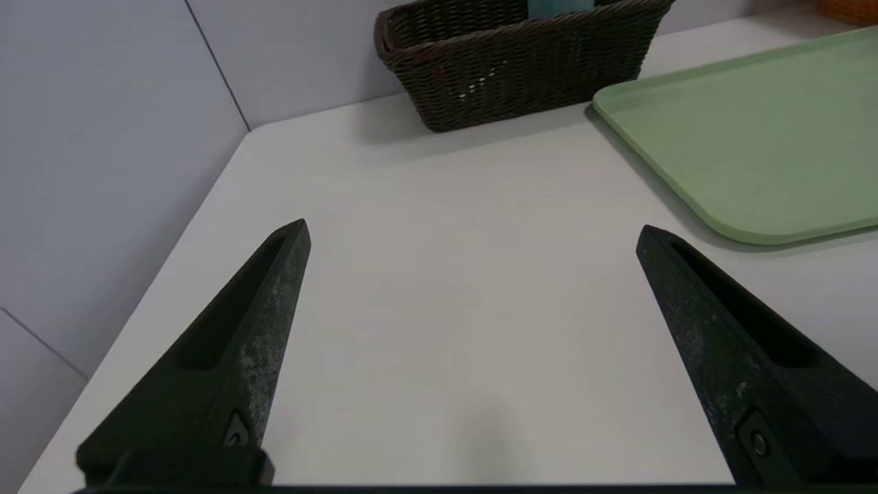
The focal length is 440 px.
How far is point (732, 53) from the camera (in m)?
0.492
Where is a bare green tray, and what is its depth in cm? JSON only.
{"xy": [751, 127], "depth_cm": 36.3}
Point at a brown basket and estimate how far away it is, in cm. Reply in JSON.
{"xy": [489, 66], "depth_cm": 42.5}
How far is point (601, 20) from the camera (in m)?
0.396
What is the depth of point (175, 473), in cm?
5.7
